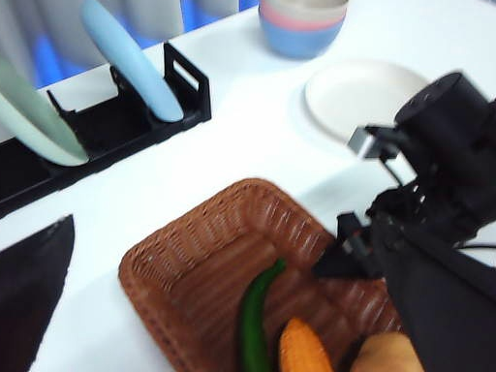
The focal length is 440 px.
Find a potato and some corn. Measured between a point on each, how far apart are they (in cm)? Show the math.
Potato: at (387, 355), depth ≈ 35.4 cm
Corn: at (305, 347), depth ≈ 38.4 cm
Offset in the image plane ≈ 6.1 cm
Depth offset = 38.4 - 35.4 = 3.0 cm
Straight-line distance = √(offset in the image plane² + depth offset²) = √(6.1² + 3.0²) = 6.8 cm
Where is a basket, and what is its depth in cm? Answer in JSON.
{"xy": [189, 274], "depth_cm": 47.8}
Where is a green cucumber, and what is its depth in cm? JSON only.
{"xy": [256, 320], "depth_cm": 41.8}
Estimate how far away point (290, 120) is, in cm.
67.3
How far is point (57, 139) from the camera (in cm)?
53.4
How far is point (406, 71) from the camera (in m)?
0.73
